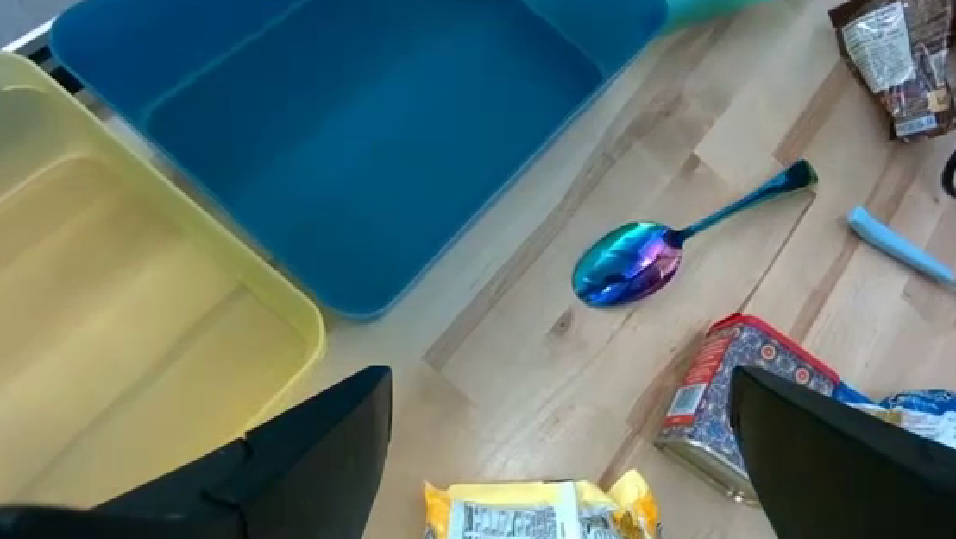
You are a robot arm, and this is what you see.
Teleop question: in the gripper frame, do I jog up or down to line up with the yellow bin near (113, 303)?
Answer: Down
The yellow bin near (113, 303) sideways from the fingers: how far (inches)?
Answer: Left: 8.0 inches
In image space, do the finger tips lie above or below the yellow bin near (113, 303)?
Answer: Below
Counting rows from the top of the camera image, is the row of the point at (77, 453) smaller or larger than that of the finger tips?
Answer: Larger
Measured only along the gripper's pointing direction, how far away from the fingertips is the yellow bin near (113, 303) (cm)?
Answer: 15.2 centimetres
